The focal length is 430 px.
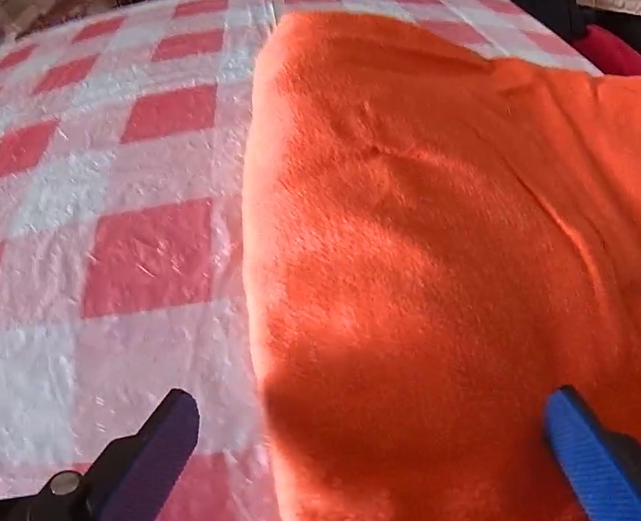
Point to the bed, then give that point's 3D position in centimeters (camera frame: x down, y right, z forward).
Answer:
(51,207), at (-2.8, -13.9, 18.6)

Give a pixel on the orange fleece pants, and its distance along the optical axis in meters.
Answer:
[444,269], 0.130 meters

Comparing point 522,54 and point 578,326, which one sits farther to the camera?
point 522,54

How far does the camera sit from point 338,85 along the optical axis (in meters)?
0.164

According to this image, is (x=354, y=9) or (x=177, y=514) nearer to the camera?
(x=177, y=514)

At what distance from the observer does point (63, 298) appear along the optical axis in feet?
0.501

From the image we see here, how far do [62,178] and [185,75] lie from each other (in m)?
0.112

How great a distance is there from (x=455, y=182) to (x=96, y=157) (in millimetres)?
185

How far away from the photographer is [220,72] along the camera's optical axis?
26.1 cm

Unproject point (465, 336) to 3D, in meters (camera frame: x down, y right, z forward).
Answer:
(0.023, 0.043, 0.120)

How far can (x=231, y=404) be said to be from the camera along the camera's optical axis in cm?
12.8

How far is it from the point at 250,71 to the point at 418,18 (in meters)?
0.184

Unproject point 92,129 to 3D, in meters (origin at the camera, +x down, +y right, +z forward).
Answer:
(-0.079, -0.141, 0.226)

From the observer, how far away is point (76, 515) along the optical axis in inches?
2.34

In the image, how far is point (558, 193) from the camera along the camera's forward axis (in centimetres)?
15.4

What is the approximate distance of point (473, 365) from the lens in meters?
0.115

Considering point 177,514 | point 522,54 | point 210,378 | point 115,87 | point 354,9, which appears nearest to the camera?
point 177,514

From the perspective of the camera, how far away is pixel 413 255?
133 mm

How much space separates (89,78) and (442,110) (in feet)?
0.876
